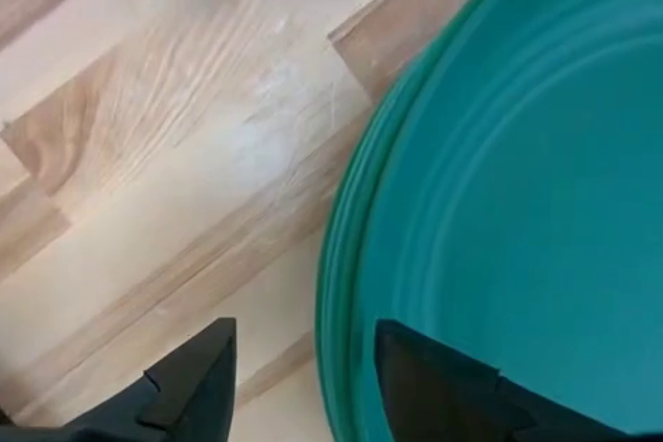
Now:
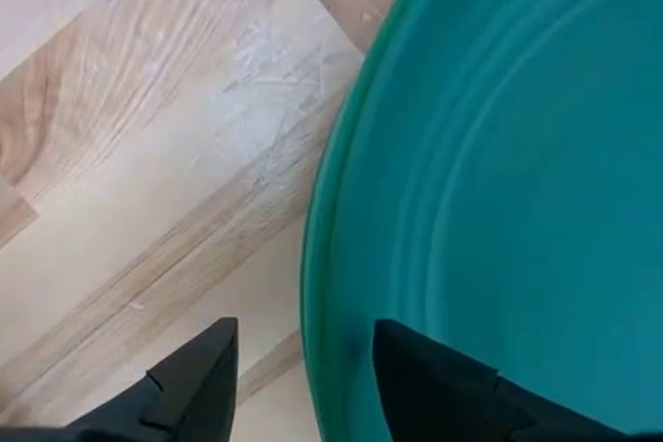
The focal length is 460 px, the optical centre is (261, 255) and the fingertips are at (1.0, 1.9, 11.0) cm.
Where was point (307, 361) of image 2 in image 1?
[321, 361]
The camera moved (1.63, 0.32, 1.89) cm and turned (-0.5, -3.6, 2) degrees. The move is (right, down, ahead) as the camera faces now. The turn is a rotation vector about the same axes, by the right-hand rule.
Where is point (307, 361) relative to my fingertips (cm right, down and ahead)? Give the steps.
In image 1: (321, 361)
Lens distortion: small
Corrected for the turn = (321, 361) rotated by (0.5, 3.6, -2) degrees = (354, 355)
Parallax in x = 354 − 307 = 47 px
Pixels from centre = 354 − 261 = 93 px
Depth = (focal length × move right − pixels from centre × move ahead) ÷ parallax = (460 × 1.63 − 93 × 1.89) ÷ 47 = (749.8 − 175.77) ÷ 47 = 574.03 ÷ 47 = 12.2 cm
Right of the camera = (x − centre x) × depth ÷ focal length = (307 − 261) × 12.2 ÷ 460 = 1.2 cm
Down from the camera = (y − centre y) × depth ÷ focal length = (361 − 255) × 12.2 ÷ 460 = 2.8 cm
From the fingertips = (right, down, depth) − fingertips = (1.2, 2.8, 12.2) − (1.0, 1.9, 11.0) = (0.2, 0.9, 1.2) cm
Would the fingertips close on that exact spot? maybe
